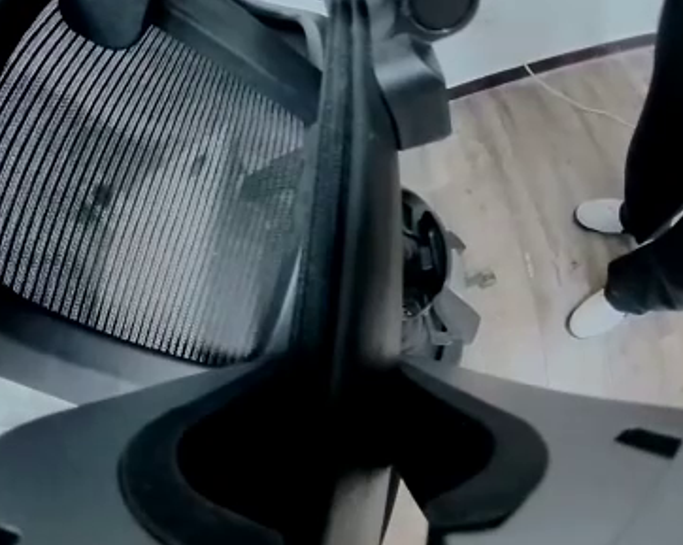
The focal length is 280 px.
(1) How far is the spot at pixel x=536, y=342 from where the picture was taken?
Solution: approximately 86.6 centimetres
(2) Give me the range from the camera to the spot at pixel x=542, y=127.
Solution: approximately 95.4 centimetres
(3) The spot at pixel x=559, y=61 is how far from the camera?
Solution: approximately 89.8 centimetres
